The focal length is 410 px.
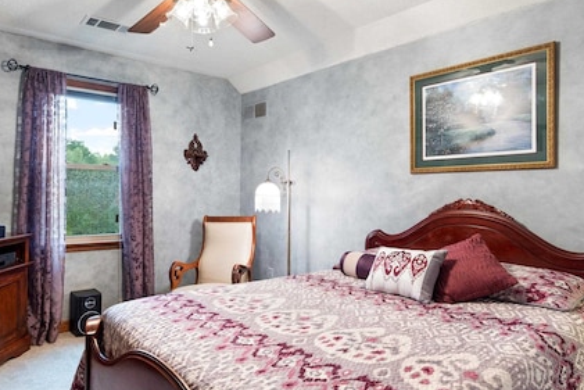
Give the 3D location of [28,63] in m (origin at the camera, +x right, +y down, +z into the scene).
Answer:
(-2.40, -1.20, 3.46)

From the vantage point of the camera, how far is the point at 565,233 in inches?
107

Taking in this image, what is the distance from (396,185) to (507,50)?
1.20 metres

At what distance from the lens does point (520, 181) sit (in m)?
2.88

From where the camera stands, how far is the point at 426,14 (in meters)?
3.16

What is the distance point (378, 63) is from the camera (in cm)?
360

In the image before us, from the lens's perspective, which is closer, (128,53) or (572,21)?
(572,21)

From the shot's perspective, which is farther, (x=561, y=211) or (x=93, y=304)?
(x=93, y=304)

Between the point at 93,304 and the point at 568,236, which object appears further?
the point at 93,304

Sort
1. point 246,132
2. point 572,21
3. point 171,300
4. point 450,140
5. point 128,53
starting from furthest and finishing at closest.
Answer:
point 246,132 → point 128,53 → point 450,140 → point 572,21 → point 171,300

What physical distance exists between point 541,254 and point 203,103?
3.52m

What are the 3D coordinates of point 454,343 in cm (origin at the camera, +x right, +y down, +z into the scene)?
(63, 59, 172)

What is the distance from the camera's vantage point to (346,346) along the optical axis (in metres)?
1.63

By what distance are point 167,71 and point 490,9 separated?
10.0ft

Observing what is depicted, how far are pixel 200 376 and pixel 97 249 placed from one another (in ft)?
9.94

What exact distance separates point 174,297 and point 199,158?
2.57 meters

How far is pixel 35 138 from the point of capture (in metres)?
3.42

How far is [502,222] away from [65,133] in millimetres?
3659

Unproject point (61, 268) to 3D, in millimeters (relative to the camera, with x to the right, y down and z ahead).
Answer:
(-2115, 675, 3547)

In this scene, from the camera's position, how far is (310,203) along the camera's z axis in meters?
4.18

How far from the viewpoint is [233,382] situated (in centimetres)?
131

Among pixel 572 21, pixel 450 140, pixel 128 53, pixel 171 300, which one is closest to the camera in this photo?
pixel 171 300

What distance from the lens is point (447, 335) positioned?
5.98ft
